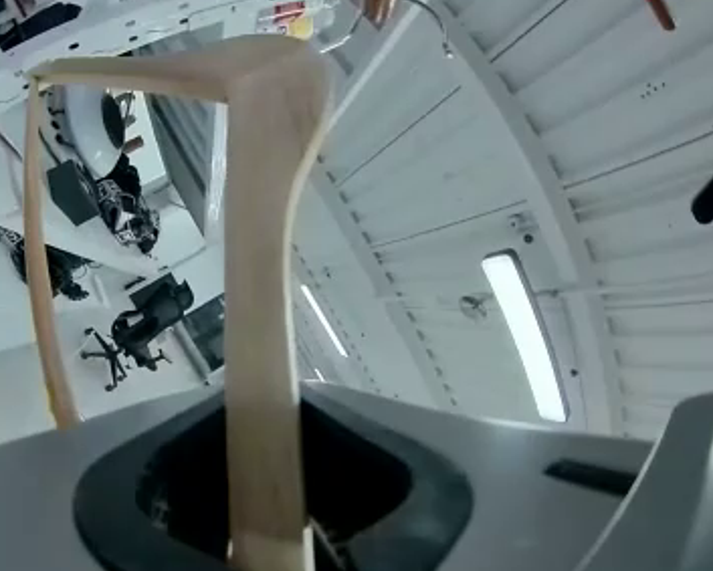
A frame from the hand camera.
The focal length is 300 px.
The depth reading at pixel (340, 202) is 2.95 m.
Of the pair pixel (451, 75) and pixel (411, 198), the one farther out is pixel (411, 198).
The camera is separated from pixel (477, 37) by 1.22 m.
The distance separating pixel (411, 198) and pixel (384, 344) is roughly 2.02 m.
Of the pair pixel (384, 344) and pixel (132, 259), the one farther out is pixel (384, 344).
